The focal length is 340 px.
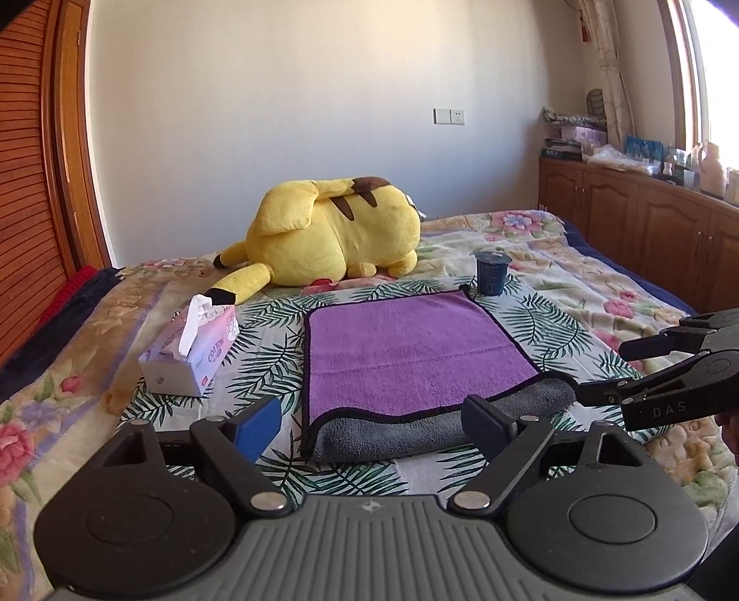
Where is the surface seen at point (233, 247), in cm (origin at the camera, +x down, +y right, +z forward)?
(-18.1, -34.9, 79.9)

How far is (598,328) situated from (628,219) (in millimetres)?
1076

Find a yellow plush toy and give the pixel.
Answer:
(333, 236)

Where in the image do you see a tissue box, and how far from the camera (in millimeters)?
(192, 356), 368 millimeters

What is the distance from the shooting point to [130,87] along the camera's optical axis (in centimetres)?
111.0

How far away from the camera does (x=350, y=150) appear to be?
1557 millimetres

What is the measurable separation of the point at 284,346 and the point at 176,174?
1.494 m

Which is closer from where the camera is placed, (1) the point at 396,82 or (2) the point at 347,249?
(2) the point at 347,249

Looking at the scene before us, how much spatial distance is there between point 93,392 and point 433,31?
1.975 metres

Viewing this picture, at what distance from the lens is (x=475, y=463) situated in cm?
28.4

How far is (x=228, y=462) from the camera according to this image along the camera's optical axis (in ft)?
0.236

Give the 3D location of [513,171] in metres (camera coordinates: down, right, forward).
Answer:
(-0.851, 0.810, 1.730)

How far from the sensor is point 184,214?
5.030 feet

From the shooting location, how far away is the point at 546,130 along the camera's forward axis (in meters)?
1.619

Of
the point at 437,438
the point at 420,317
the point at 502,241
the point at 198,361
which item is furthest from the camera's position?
the point at 502,241

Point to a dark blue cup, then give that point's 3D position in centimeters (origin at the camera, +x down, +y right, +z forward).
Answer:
(492, 273), at (-8.2, 21.0, 57.6)

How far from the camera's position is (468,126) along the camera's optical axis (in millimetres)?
1576

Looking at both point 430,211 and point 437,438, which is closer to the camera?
point 437,438

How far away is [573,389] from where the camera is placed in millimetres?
324

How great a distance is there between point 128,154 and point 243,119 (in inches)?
25.79

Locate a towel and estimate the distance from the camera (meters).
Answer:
[411, 356], 0.438 meters
